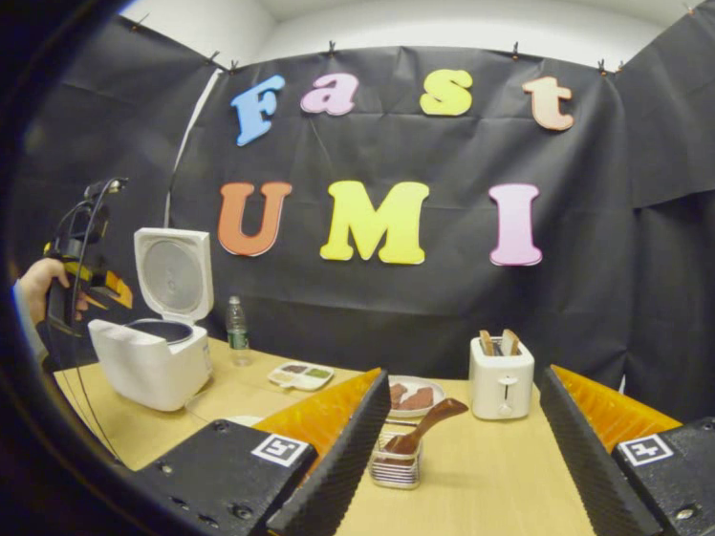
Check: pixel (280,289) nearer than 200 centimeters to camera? yes
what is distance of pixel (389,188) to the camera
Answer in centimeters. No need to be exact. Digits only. 99
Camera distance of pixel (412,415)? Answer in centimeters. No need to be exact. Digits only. 57
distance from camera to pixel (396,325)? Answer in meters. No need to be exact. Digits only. 0.95
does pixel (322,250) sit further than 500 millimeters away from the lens yes
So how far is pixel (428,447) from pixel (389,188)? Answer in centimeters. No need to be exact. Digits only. 86
